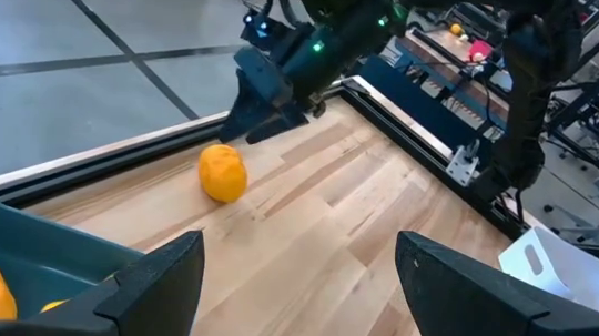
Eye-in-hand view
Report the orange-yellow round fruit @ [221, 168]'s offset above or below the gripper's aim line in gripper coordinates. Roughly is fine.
6 cm down
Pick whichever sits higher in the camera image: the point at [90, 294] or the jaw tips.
the jaw tips
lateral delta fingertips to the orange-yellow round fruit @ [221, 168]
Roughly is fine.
7 cm to the left
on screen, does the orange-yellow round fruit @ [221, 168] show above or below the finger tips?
above
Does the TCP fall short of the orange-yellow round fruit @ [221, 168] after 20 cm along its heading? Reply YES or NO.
YES
